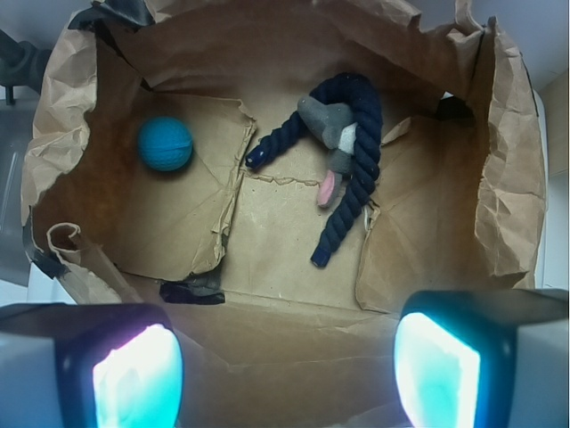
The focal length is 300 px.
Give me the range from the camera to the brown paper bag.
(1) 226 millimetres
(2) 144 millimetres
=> 1
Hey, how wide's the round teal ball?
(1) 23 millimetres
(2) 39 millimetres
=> 2
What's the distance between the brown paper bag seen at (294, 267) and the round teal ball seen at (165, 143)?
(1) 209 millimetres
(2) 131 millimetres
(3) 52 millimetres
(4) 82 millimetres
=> 2
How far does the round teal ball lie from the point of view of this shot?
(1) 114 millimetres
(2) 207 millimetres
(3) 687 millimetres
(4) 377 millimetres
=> 2
